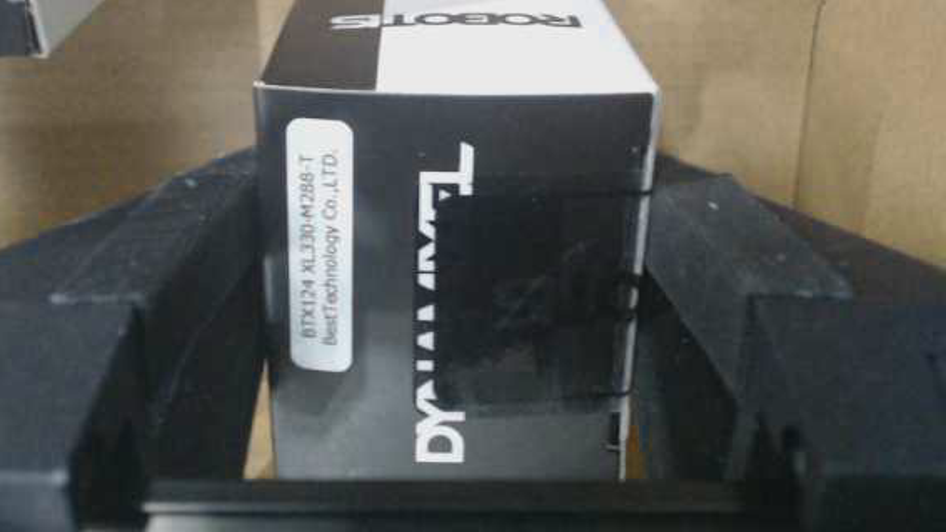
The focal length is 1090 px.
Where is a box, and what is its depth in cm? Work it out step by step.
Location: (457, 132)
Edges: (266, 230), (644, 230)
Size in pixels = 644 - 266 = 378 px
Physical size: about 4.6 cm
Depth = focal length * physical size / size in pixels = 1090 * 4.6 / 378 = 13.3 cm
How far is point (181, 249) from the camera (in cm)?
10.8
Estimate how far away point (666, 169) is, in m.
0.137
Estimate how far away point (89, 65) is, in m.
0.180
